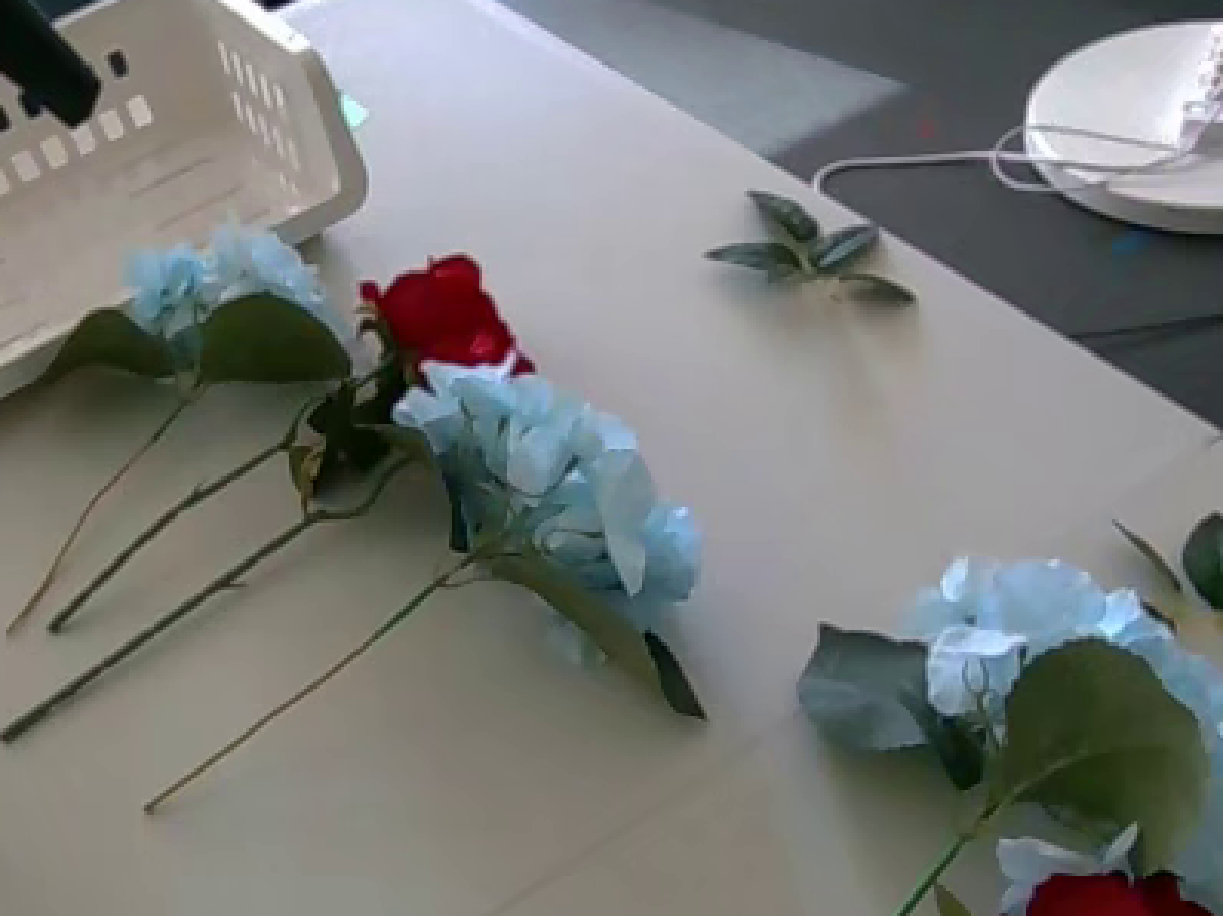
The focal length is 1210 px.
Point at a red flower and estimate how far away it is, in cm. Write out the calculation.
Location: (444, 311)
Endpoints: (399, 352), (494, 302)
Span in the image = sqrt((494 - 399)^2 + (352 - 302)^2) = 107 px
True span: about 6.1 cm
Distance from the camera = focal length * true span / span in the image = 1210 * 6.1 / 107 = 69.0 cm
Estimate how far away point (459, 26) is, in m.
1.025
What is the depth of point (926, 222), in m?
1.939
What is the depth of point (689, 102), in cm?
228.7
